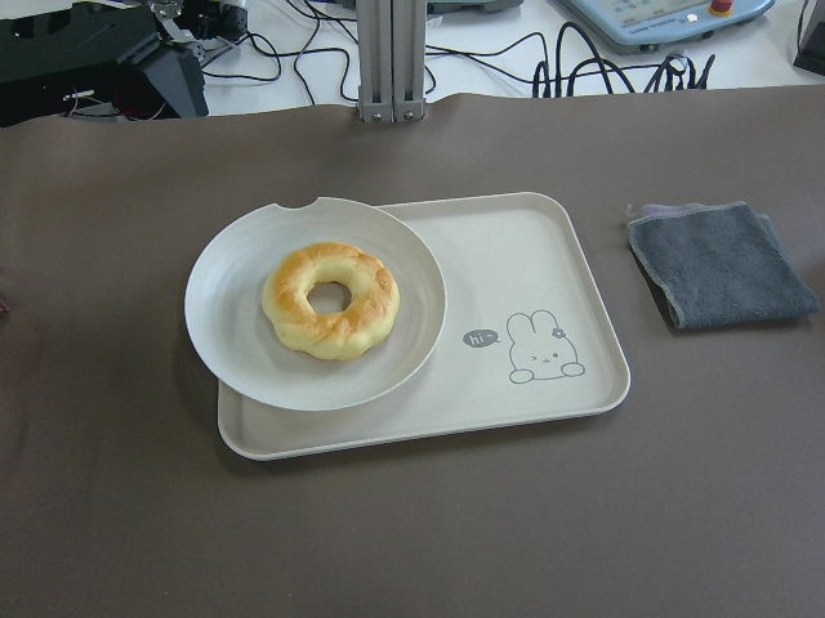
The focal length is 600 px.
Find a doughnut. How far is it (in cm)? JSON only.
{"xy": [339, 335], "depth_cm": 44.3}
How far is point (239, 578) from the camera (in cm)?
38.1
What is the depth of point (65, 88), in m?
0.645
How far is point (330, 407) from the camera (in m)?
0.417
